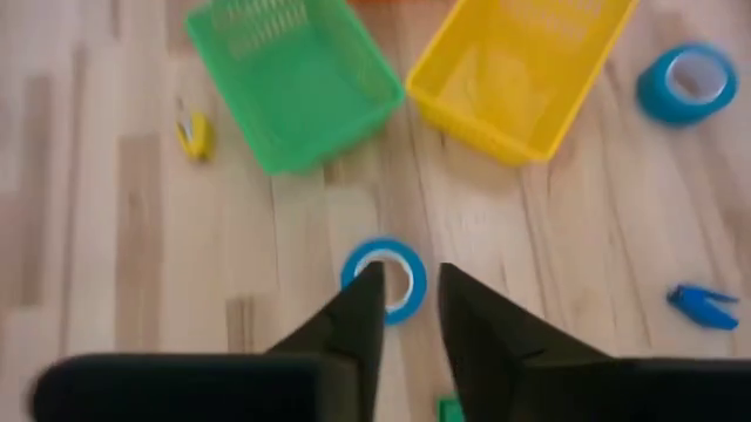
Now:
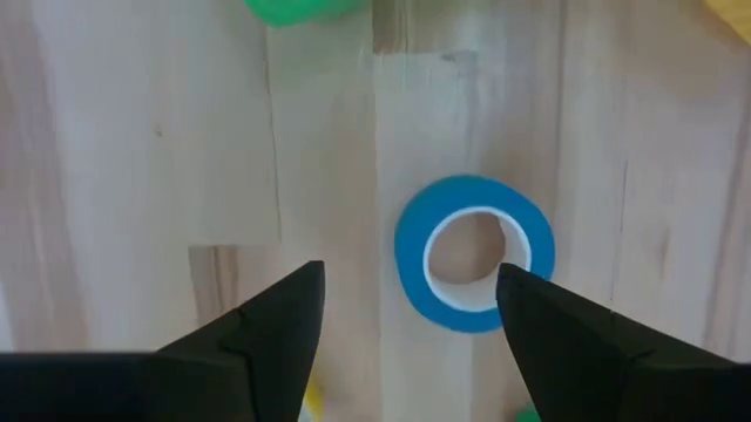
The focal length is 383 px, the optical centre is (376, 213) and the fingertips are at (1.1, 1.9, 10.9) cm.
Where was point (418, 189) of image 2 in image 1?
[353, 245]
